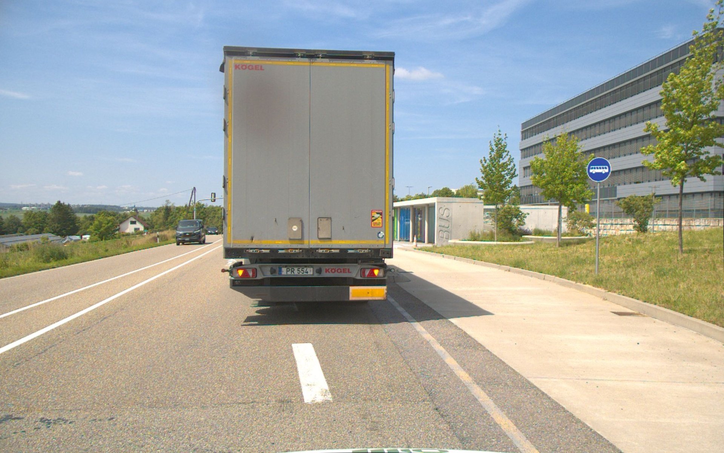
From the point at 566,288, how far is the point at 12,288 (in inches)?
546

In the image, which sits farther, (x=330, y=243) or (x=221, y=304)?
(x=221, y=304)

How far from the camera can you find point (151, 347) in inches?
297

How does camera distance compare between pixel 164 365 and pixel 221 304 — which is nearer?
pixel 164 365

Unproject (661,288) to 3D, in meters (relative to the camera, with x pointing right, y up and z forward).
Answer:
(5.79, -1.23, 11.98)

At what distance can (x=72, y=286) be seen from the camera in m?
15.3

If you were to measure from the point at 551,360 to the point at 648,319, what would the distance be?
421 centimetres

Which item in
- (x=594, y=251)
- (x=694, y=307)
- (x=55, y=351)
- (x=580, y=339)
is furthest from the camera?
(x=594, y=251)

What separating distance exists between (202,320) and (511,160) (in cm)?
2696

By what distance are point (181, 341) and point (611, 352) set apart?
5.41 m

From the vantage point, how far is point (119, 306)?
36.9 ft

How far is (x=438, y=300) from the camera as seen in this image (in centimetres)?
1232

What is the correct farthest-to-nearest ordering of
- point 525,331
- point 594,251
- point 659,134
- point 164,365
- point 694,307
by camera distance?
point 594,251 > point 659,134 > point 694,307 > point 525,331 > point 164,365

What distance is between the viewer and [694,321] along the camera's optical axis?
922cm

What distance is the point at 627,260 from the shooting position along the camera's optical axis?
672 inches

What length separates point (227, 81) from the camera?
27.8 ft

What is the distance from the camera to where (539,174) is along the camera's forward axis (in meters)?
26.4

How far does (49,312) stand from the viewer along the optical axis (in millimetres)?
10842

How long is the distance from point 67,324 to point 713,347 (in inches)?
358

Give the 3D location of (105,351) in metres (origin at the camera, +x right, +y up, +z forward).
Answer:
(-3.14, -1.46, 7.27)

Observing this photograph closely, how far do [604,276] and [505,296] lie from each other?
337 cm

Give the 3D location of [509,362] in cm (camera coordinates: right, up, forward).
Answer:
(157, -148, 678)

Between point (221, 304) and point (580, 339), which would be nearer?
point (580, 339)
